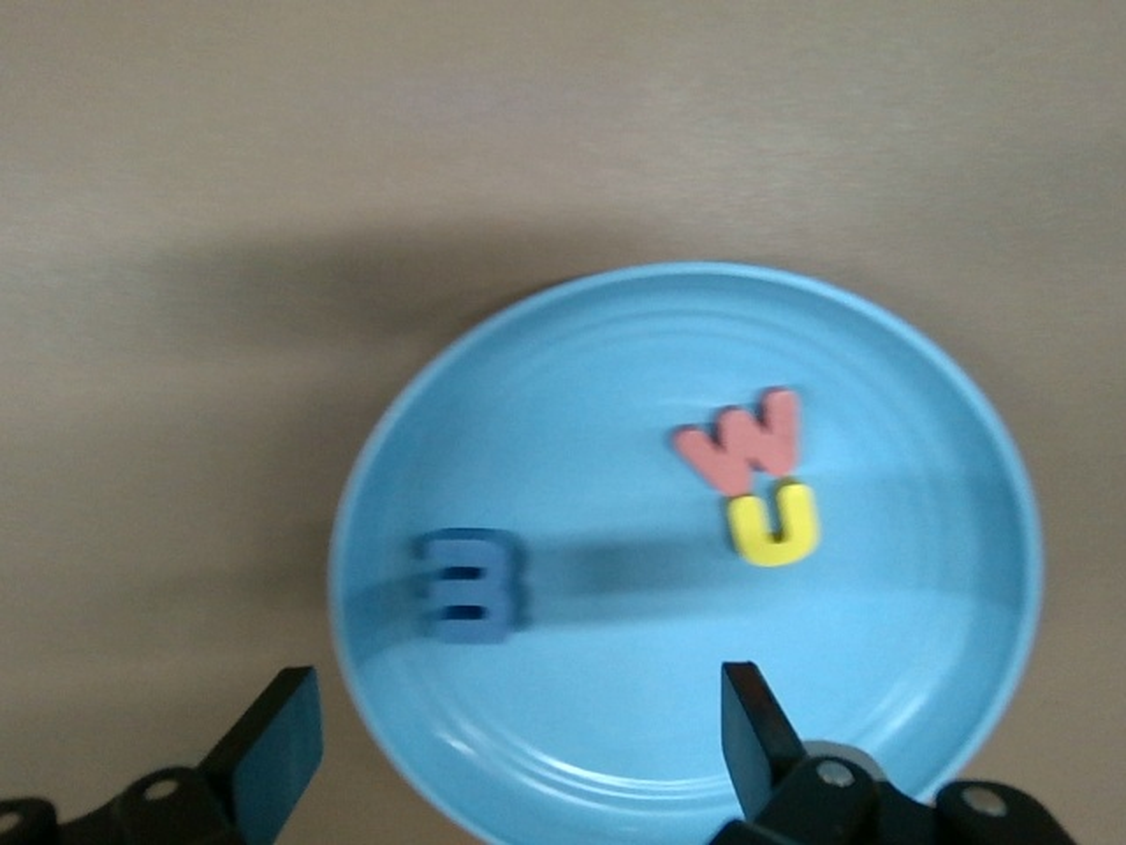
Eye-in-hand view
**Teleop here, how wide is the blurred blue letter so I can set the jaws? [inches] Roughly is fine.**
About 1 inch

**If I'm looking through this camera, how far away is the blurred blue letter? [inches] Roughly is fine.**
About 8 inches

